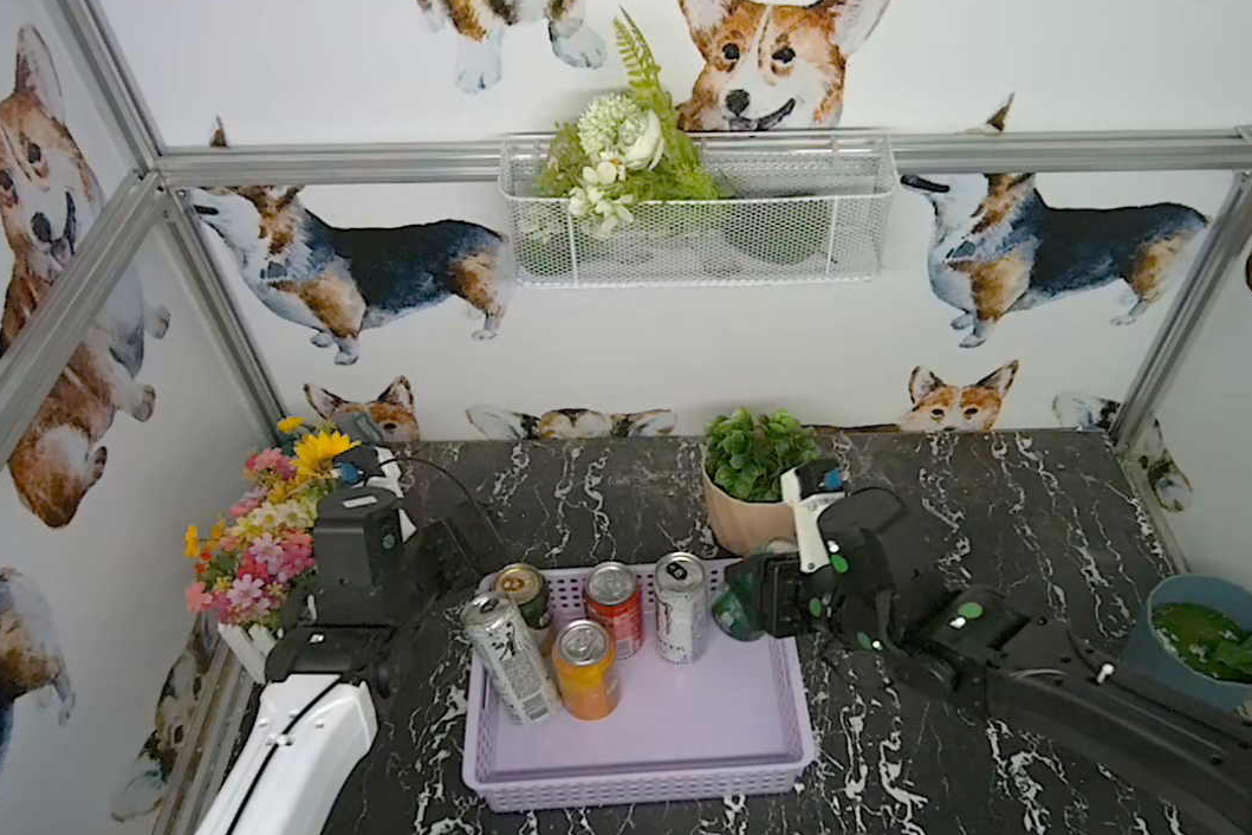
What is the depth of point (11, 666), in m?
0.74
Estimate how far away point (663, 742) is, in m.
0.98
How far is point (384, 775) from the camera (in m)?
0.93
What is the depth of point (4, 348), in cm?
73.2
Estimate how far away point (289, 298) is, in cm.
108.8
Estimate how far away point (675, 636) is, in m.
0.97
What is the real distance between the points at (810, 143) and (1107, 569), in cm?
62.9
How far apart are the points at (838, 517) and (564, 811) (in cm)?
46.1
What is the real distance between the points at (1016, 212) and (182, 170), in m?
0.93
